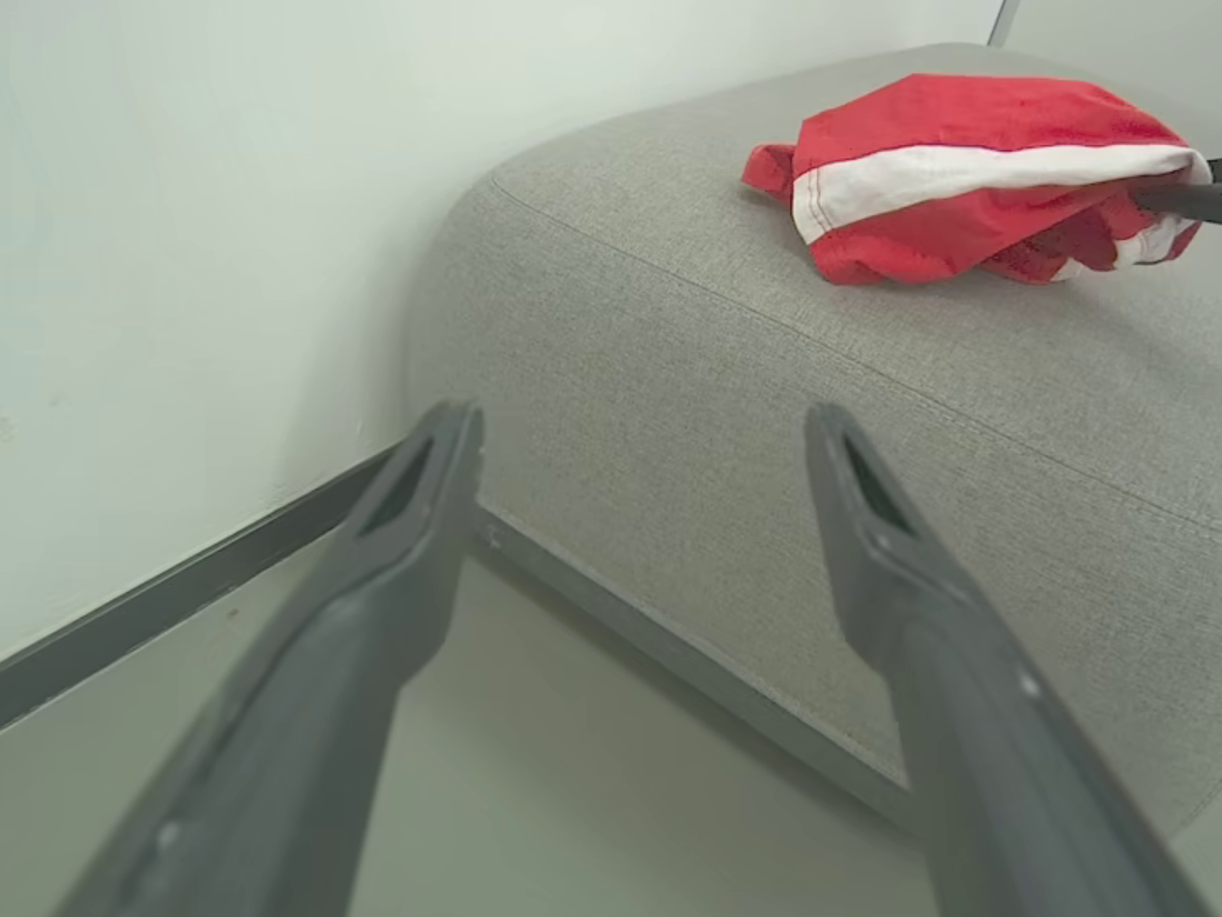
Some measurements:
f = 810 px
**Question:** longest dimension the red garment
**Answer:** about 23cm

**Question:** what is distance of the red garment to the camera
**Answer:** about 40cm

